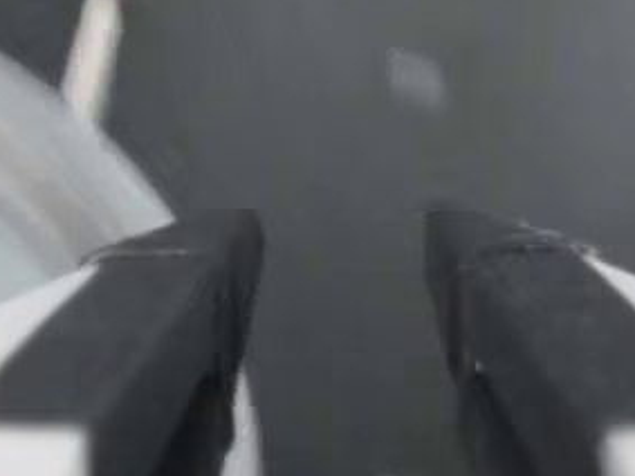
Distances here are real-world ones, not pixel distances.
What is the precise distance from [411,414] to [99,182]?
0.106 meters

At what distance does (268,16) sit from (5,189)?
0.126 metres

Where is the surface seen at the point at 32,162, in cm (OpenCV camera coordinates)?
(-7.7, -2.1, 39.2)

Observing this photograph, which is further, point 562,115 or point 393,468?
point 562,115

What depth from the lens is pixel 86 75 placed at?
42.9 cm

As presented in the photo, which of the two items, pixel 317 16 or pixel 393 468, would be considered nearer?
pixel 393 468

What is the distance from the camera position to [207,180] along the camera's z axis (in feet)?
1.385

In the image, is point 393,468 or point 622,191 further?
point 622,191

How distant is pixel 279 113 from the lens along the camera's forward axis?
449 millimetres

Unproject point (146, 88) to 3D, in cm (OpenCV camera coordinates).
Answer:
(-5.2, -4.5, 43.5)

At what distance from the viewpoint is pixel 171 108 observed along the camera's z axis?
434mm

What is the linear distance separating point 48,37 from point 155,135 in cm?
4.6

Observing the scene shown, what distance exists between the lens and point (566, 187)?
1.561ft

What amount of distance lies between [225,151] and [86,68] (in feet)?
0.160

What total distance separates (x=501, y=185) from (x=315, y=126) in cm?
6.5

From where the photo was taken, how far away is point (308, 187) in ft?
1.425

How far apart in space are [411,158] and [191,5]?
87 mm

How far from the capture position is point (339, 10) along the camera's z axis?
0.490 meters

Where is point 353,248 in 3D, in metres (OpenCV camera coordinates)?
(0.011, 0.003, 0.426)

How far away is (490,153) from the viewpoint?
0.472 meters

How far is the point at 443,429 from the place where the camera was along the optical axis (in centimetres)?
39.6
